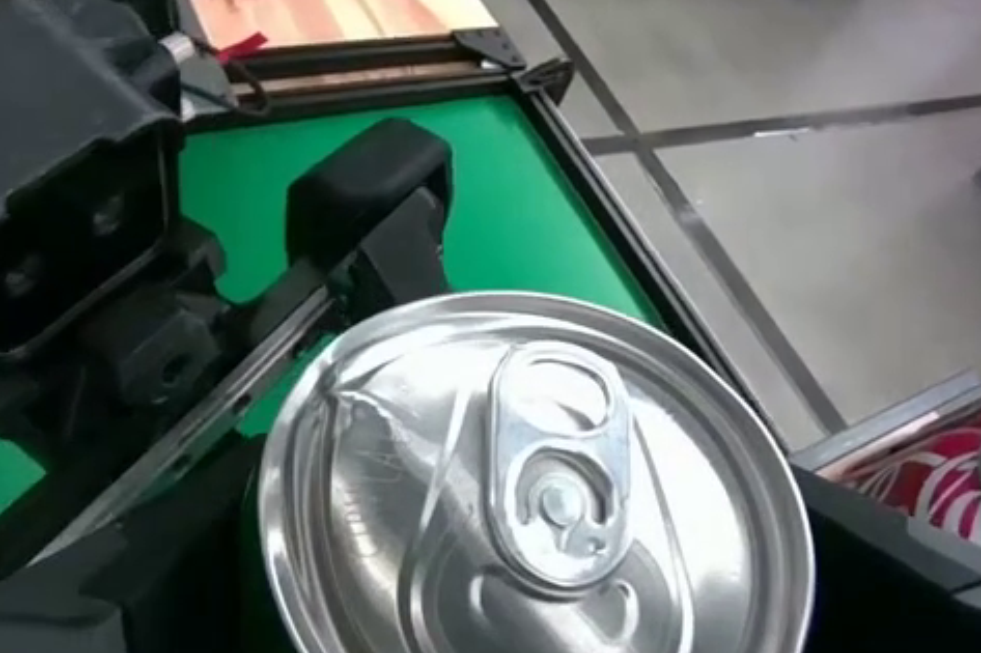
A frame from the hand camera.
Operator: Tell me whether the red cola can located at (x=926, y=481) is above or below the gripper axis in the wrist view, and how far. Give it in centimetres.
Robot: 6.4 centimetres down
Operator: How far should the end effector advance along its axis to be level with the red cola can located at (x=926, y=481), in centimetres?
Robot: 10.0 centimetres
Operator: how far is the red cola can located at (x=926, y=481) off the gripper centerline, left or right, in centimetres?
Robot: 15.3 centimetres right
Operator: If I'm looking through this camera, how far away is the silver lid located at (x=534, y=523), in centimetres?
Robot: 6.5 centimetres
